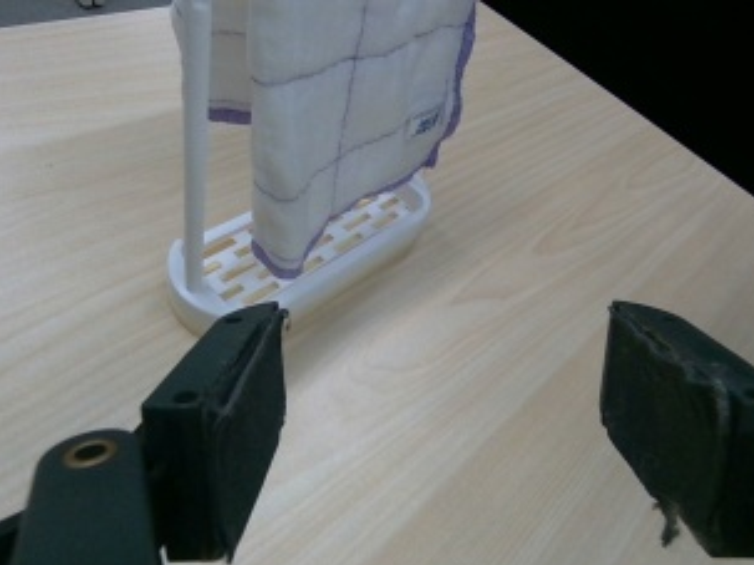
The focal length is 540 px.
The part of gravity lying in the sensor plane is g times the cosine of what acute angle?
49 deg.
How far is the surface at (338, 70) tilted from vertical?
4 deg.
